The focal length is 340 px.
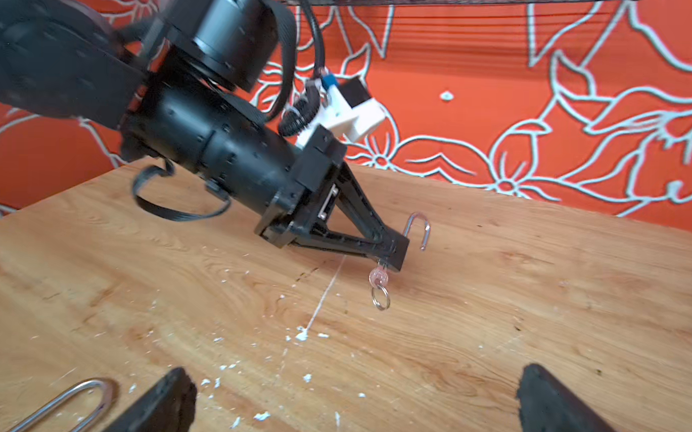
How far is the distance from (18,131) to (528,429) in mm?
814

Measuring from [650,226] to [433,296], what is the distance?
34.3 cm

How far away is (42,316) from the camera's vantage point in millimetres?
390

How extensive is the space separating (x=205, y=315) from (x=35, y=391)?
143mm

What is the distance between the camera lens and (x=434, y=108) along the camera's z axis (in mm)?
570

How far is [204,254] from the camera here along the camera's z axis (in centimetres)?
46.1

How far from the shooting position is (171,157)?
0.236 metres

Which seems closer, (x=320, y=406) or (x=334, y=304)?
(x=320, y=406)

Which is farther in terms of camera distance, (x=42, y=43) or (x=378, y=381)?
(x=378, y=381)

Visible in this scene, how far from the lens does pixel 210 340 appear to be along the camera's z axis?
1.157ft

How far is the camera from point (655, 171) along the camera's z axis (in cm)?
45.6

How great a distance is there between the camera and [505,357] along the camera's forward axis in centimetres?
31.8

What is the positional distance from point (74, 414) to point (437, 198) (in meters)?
0.482

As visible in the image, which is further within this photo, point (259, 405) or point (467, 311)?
point (467, 311)

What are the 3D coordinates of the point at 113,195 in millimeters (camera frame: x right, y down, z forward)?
(-403, -35, 604)

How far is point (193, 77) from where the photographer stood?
0.229 meters

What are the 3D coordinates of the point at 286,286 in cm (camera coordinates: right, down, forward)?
(-6.8, 7.5, 40.7)

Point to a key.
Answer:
[378, 278]
